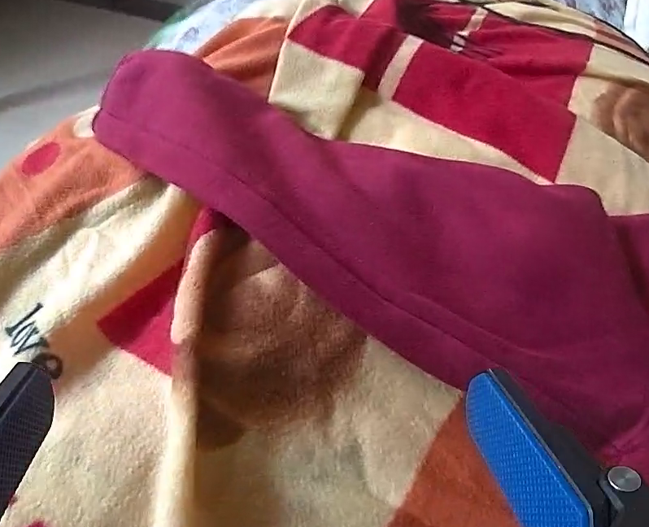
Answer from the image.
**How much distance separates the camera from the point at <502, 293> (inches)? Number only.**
9.4

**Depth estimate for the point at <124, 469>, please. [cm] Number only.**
16.7

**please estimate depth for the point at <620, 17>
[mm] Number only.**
655

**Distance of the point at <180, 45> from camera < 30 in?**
Yes

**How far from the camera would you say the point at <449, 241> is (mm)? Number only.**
254

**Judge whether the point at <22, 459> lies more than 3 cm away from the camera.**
Yes

